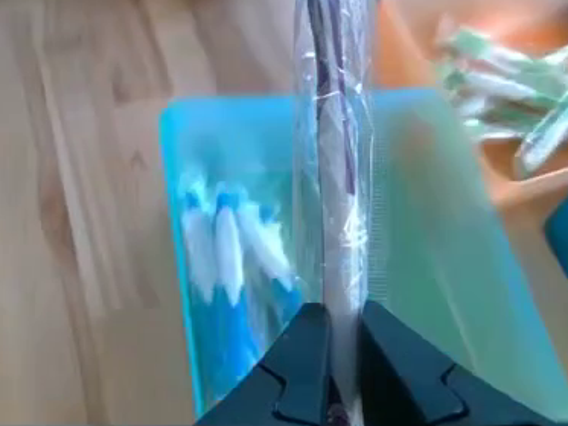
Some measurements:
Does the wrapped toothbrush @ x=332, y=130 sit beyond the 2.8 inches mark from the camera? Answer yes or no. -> yes
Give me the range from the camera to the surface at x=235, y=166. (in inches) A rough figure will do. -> 13 inches
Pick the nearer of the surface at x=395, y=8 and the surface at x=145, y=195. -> the surface at x=145, y=195
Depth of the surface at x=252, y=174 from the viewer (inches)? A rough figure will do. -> 13 inches
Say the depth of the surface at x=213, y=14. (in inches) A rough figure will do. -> 16 inches
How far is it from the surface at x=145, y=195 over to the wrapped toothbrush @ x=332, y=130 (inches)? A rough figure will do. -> 10 inches
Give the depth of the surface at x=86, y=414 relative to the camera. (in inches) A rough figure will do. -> 10 inches
